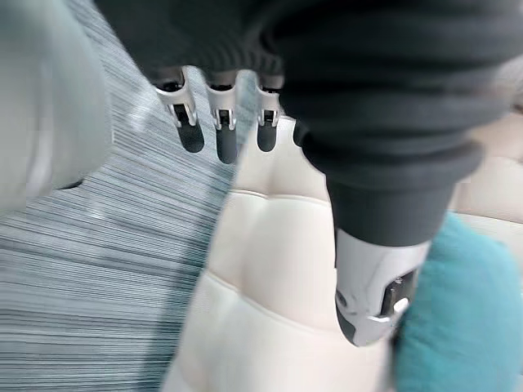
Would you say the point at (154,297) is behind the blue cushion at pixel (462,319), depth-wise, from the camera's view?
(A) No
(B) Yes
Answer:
B
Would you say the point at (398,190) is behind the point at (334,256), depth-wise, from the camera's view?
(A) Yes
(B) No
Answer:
B
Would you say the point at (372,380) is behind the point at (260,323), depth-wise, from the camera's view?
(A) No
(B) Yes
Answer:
B
